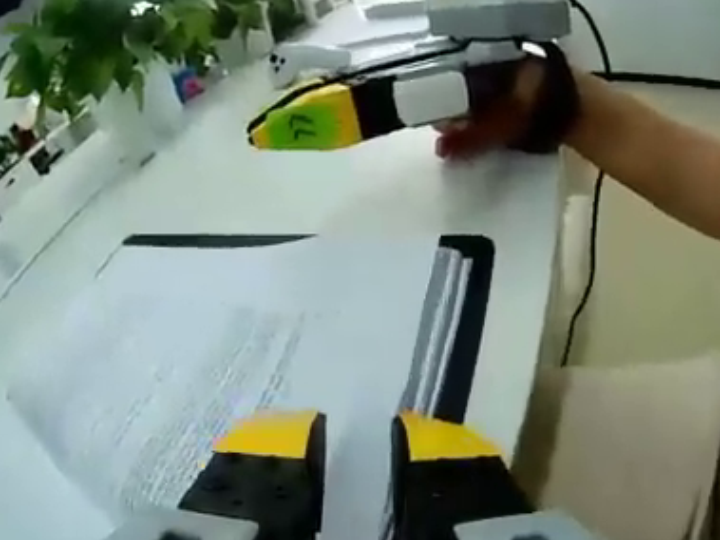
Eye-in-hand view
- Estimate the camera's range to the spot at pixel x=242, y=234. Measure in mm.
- The depth is 278 mm.
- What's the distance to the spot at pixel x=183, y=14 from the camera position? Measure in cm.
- Approximately 45.2 cm.
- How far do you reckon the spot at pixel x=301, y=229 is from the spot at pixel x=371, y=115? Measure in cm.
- I'd say 10.7 cm.
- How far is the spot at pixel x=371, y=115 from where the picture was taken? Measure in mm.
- The spot at pixel x=371, y=115 sits about 175 mm away.
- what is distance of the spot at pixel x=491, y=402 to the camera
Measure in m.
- I'd say 0.145 m.
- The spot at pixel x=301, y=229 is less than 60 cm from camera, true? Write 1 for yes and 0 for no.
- 1
